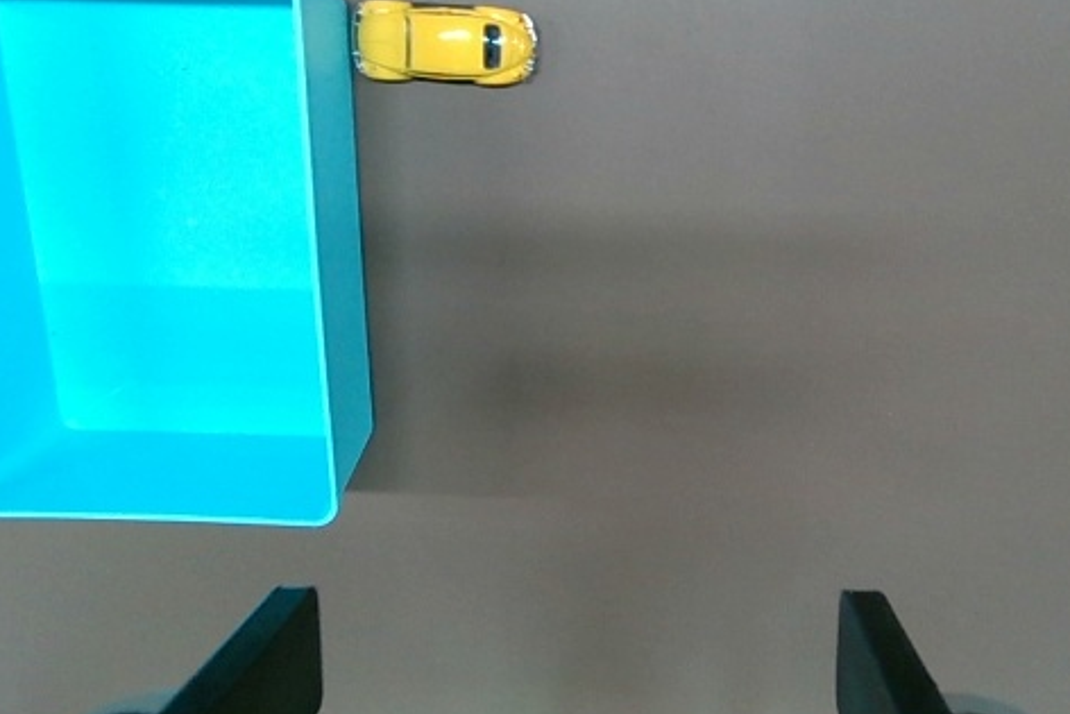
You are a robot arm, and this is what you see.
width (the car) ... 4.2 centimeters
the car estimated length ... 10.7 centimeters
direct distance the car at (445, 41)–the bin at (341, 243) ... 13.7 centimeters
